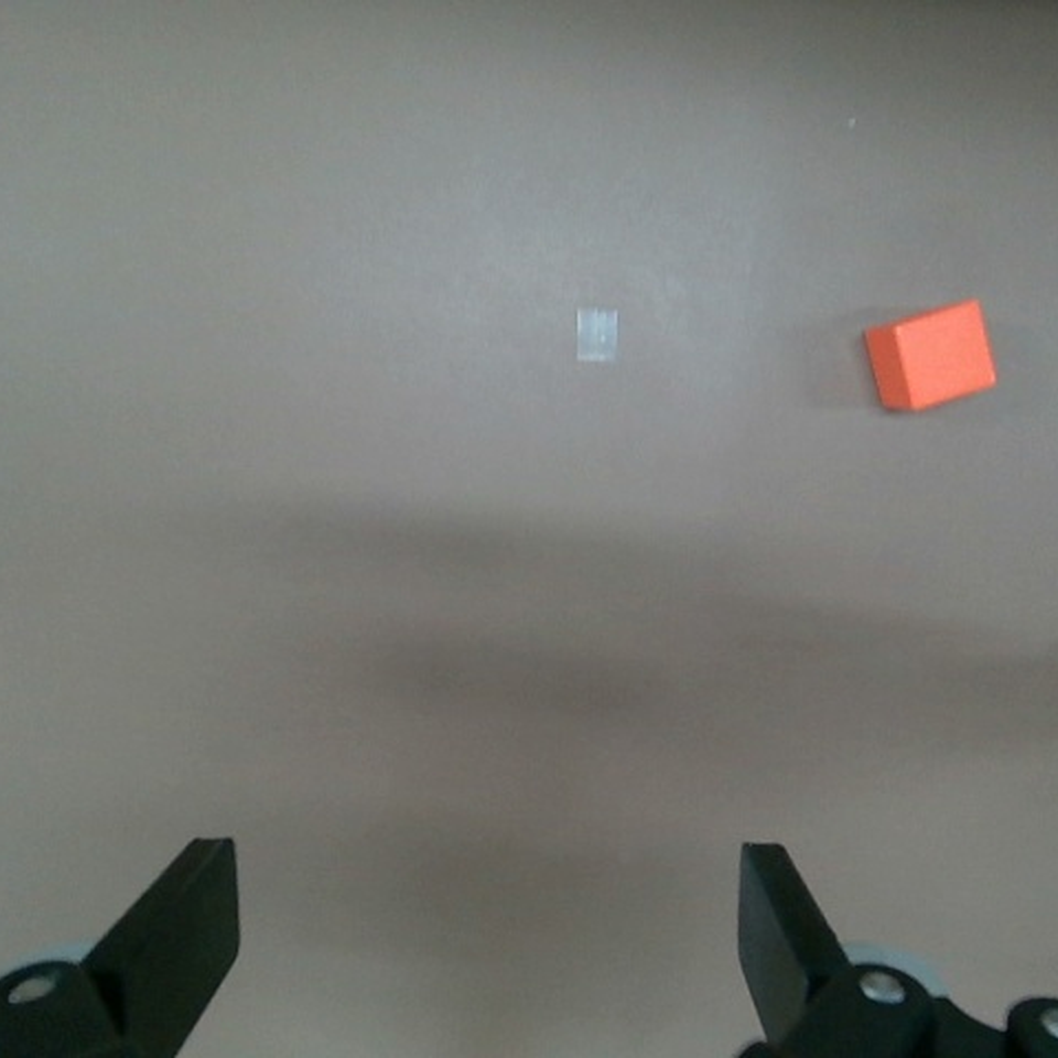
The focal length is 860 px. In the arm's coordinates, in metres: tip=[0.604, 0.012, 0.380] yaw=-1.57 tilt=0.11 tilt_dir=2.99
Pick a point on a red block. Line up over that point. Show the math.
Red block: pixel (931, 358)
Spot straight below the gripper: (539, 515)
Offset right in the image ≈ 0.223 m
Offset up in the image ≈ 0.094 m
Image right, in the arm's axes = (cos(yaw), sin(yaw)) = (cos(-1.57), sin(-1.57)) = (0.001, -1.000)
Image up, in the arm's axes = (-sin(yaw), cos(yaw)) = (1.000, 0.001)
Move = offset right · image right + offset up · image up = 0.223 · (0.001, -1.000) + 0.094 · (1.000, 0.001) = (0.094, -0.223) m
Goal = tip + move = (0.604, 0.012) + (0.094, -0.223) = (0.698, -0.211) m
Distance to move = √(0.094² + (-0.223)²) = 0.242 m
Lined up before the move (within 0.02 m)? 0.242 ≥ 0.02, so no
